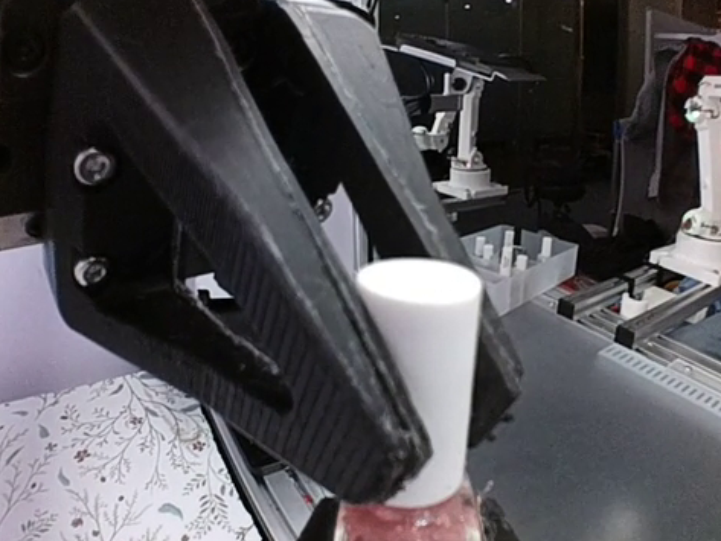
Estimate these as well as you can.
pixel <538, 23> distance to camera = 355.7 cm.
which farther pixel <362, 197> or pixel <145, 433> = Pixel <145, 433>.
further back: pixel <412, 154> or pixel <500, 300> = Pixel <500, 300>.
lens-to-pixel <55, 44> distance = 6.5 cm.
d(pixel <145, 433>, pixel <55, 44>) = 52.2 cm.
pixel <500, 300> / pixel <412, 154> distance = 67.1 cm.
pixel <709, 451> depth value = 41.8 cm.
